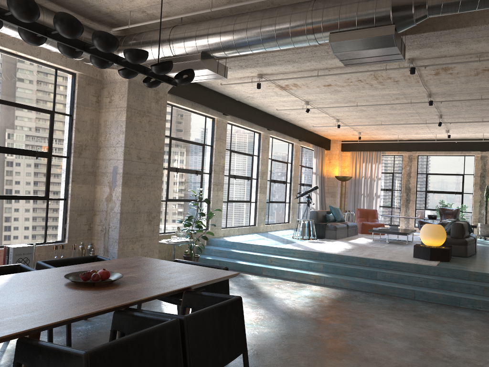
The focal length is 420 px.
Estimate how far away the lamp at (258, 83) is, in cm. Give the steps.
Edge pixels: (259, 73), (259, 89)
Physical size ≈ 27.8 cm
Size in pixels = 89 - 73 = 16 px
Distance from the camera = focal length * physical size / size in pixels = 420 * 27.8 / 16 = 729.8 cm
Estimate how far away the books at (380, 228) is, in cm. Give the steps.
Edge pixels: (372, 228), (389, 228)
Physical size ≈ 41.6 cm
Size in pixels = 389 - 372 = 17 px
Distance from the camera = focal length * physical size / size in pixels = 420 * 41.6 / 17 = 1027.8 cm
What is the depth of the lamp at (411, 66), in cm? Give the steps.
Edge pixels: (408, 58), (412, 74)
Physical size ≈ 25.0 cm
Size in pixels = sqrt((412 - 408)^2 + (74 - 58)^2) = 16 px
Distance from the camera = focal length * physical size / size in pixels = 420 * 25.0 / 16 = 656.2 cm
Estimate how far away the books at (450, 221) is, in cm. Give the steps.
Edge pixels: (439, 222), (459, 220)
Physical size ≈ 52.4 cm
Size in pixels = sqrt((459 - 439)^2 + (222 - 220)^2) = 20 px
Distance from the camera = focal length * physical size / size in pixels = 420 * 52.4 / 20 = 1100.4 cm
